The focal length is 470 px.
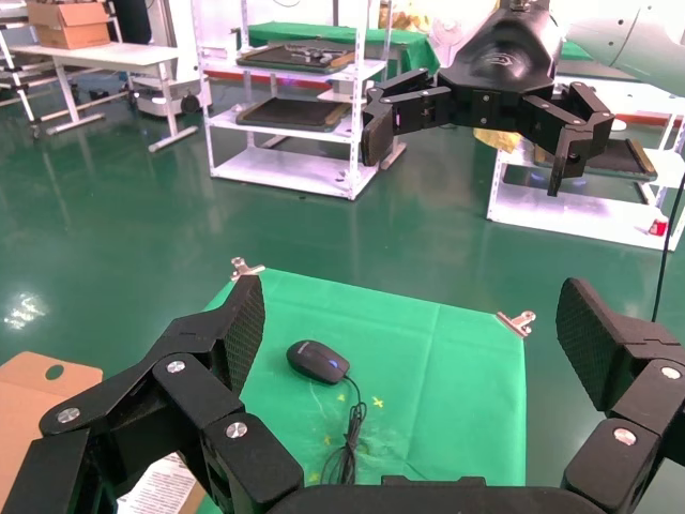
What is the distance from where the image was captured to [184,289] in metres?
1.83

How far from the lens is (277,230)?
2.19 m

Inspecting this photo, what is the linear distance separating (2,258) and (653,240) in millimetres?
2855

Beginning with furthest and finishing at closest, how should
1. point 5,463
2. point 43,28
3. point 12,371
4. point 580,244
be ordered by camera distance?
point 43,28, point 580,244, point 12,371, point 5,463

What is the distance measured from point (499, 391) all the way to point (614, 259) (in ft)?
5.32

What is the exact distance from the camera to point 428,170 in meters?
2.78

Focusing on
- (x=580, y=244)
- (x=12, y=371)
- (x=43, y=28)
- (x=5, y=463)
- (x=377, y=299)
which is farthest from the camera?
(x=43, y=28)

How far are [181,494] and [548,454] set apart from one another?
3.352 ft

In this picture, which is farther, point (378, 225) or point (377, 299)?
point (378, 225)

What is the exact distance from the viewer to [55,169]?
2723 mm

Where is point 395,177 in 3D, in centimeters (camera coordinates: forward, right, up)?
(269.5, 31.2, 46.3)

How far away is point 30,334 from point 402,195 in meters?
1.72

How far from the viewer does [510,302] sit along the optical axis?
1.74 m

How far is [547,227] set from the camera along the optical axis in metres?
2.18

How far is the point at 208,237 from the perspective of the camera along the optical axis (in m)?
2.14

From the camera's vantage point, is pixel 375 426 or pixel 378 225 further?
pixel 378 225

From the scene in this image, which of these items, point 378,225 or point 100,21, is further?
point 100,21

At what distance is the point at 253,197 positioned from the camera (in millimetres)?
2463

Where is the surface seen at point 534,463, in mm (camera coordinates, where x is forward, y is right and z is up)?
(1192, 514, -552)

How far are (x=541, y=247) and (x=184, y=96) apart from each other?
2666 mm

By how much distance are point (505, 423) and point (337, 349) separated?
0.29m

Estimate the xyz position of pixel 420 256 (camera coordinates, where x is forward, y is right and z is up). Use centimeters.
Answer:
(200.5, 34.0, 0.2)

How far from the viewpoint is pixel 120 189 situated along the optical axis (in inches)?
99.72
